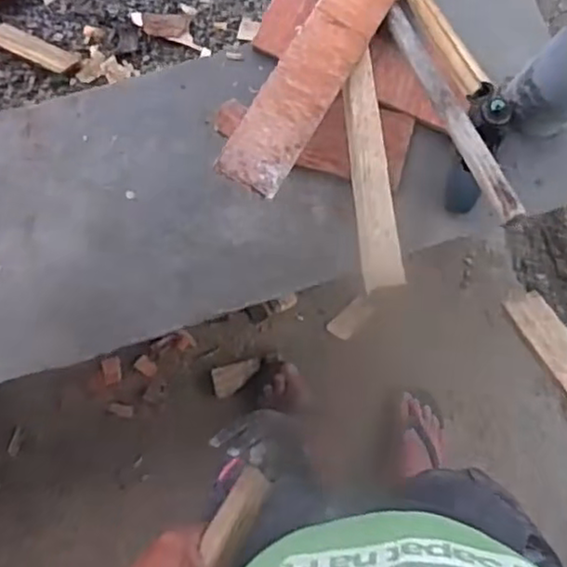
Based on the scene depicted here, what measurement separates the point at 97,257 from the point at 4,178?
0.172 m

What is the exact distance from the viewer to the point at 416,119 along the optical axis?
827mm

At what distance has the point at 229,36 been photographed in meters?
1.262

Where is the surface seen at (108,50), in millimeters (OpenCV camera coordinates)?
(-348, -466, 1255)

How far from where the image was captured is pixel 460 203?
821 mm

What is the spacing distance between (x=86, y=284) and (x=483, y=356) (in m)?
0.791

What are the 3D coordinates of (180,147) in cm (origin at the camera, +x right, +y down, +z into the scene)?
(-13.6, -18.5, 86.0)

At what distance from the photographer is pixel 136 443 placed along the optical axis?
1355mm

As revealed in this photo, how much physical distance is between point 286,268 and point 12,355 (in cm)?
36.5

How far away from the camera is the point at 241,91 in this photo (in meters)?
0.858

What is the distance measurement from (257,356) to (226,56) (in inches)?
25.81

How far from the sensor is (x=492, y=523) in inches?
23.61

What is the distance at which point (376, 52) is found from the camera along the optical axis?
2.700 ft

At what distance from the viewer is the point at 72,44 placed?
4.112 ft

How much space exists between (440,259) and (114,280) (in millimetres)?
680

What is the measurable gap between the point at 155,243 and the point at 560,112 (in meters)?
0.519

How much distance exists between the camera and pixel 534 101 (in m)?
0.746

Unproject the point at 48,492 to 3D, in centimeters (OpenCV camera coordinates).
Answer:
(-44.5, 37.8, 136.1)
